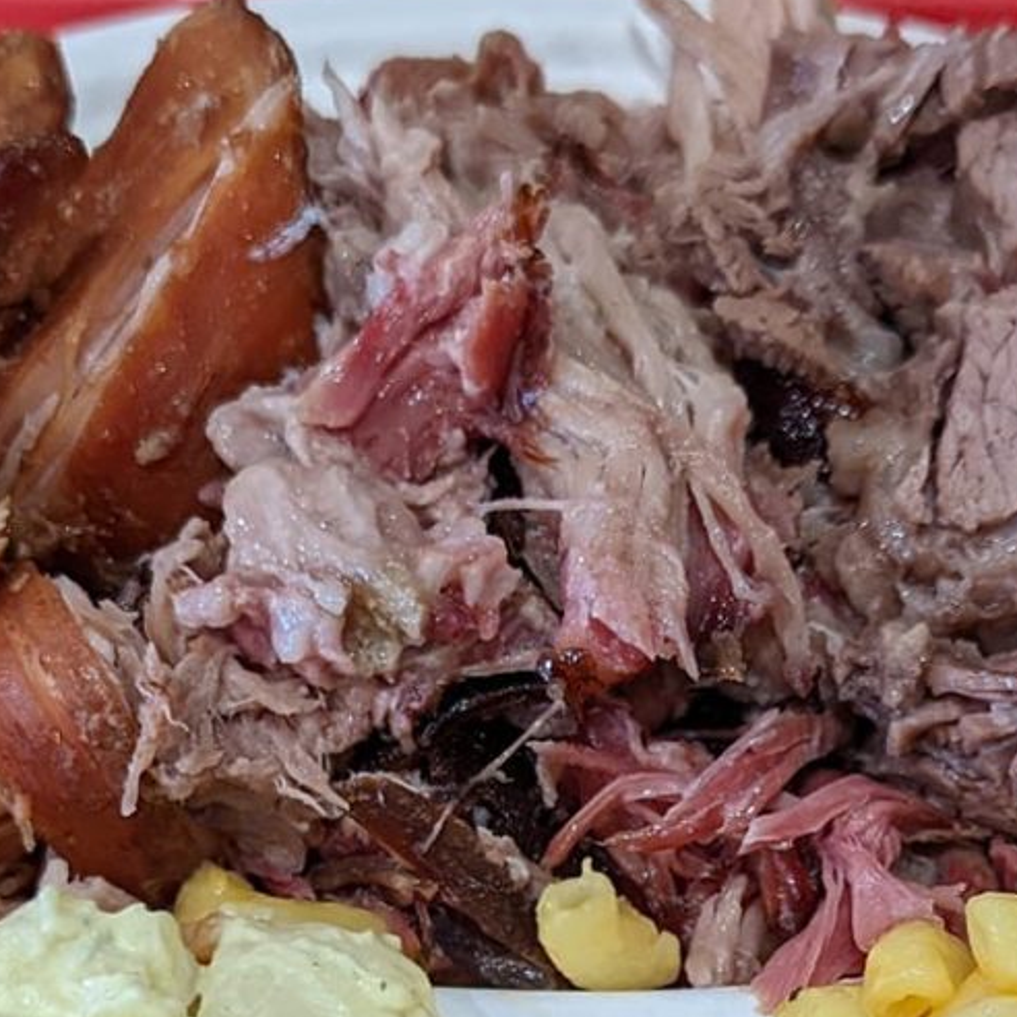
the smoked chicken piece seen at <162, 302> z-depth ... 0.345 metres
